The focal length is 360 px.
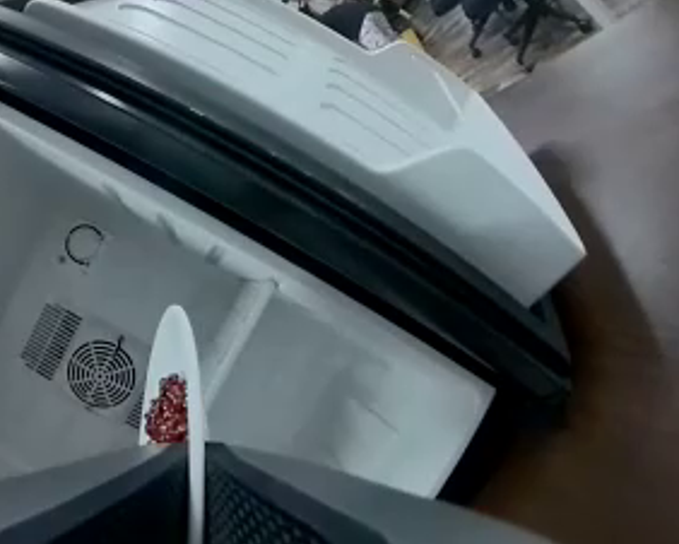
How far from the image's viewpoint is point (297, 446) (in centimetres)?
42.7

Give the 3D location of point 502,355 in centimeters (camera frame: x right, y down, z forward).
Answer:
(10.6, 5.2, 24.1)

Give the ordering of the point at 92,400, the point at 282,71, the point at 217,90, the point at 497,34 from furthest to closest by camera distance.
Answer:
1. the point at 497,34
2. the point at 92,400
3. the point at 282,71
4. the point at 217,90

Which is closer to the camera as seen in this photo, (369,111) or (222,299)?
(369,111)

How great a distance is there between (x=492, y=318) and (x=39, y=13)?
0.319m

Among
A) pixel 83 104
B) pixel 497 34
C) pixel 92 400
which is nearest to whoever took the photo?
pixel 83 104

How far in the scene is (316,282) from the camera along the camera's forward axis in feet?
0.717

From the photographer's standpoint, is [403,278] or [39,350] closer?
[403,278]

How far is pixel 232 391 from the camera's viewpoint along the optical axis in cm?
40.3

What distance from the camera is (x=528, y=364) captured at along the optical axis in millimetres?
244

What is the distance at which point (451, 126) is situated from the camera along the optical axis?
45.8 cm

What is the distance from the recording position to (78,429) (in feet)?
1.089

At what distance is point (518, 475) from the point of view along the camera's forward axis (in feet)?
0.883

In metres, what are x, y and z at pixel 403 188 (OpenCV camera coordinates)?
(0.036, -0.045, 0.206)

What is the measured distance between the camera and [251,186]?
0.167m

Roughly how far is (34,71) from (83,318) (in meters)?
0.304

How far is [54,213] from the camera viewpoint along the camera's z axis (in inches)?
12.30

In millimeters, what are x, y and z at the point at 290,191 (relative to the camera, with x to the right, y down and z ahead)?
(-23, -39, 174)

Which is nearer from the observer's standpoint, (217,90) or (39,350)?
(217,90)

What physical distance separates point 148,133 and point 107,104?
0.025 meters

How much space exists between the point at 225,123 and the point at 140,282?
0.915ft

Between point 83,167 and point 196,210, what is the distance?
0.248 feet

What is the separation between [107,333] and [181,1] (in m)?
0.371
